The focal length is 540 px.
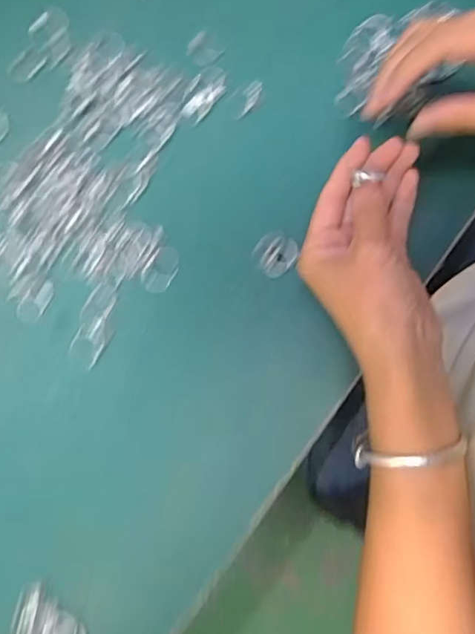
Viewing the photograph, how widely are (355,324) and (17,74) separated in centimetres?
32.4

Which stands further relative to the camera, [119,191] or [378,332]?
[119,191]

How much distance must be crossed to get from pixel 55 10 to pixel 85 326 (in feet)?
0.816

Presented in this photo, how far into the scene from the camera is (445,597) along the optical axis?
0.274 m

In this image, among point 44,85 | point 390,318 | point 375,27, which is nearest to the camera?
point 390,318

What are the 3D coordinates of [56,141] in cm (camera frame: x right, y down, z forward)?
(-13.1, -12.9, 39.5)

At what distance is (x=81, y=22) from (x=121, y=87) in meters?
0.069

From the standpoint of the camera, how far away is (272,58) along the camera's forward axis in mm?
380

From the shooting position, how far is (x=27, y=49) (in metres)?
0.408

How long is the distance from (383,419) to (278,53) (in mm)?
271

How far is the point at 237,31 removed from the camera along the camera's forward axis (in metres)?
0.381

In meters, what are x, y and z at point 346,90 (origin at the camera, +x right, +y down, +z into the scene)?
(0.077, -0.161, 0.365)

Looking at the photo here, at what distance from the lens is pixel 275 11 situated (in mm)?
381

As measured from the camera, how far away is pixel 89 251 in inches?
14.90

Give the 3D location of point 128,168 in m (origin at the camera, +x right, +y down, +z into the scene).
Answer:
(-0.078, -0.107, 0.383)

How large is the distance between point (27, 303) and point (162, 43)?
0.700ft

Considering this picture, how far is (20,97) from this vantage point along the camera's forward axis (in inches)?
15.97

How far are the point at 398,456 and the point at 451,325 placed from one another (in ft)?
0.527

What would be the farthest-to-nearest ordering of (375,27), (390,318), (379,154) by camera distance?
1. (375,27)
2. (379,154)
3. (390,318)

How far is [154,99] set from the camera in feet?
1.270

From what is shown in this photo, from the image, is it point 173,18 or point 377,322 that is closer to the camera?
point 377,322

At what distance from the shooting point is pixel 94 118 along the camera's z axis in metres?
0.390

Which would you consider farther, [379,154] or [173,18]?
[173,18]
